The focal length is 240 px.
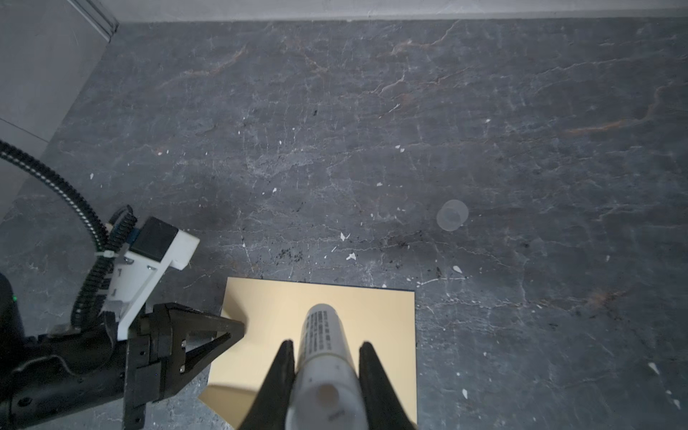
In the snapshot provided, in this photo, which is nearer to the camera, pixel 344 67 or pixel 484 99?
pixel 484 99

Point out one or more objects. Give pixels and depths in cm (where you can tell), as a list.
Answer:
- white glue stick (320, 323)
- envelope (372, 309): 25.6 cm
- clear round disc (452, 215)

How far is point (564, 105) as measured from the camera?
0.282 meters

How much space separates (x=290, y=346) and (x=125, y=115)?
0.537 meters

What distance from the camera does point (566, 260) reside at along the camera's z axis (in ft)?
0.773

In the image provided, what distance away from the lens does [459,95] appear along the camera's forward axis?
1.022ft

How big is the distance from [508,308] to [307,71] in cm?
38.6

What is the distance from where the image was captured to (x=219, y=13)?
461mm

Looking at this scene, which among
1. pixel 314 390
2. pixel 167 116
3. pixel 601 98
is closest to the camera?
pixel 314 390

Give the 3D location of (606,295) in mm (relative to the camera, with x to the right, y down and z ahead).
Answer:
(256, 68, 222)

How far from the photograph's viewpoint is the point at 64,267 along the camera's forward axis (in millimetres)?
355

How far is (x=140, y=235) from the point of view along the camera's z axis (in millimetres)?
203

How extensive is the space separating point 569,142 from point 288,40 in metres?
0.415

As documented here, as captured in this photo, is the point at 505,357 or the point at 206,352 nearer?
the point at 505,357

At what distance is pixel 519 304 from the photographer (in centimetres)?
23.2

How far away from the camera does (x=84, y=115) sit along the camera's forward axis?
0.456m

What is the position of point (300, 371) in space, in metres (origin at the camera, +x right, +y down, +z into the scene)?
(-0.009, 0.045, 0.075)

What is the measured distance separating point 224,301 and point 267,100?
0.278 m
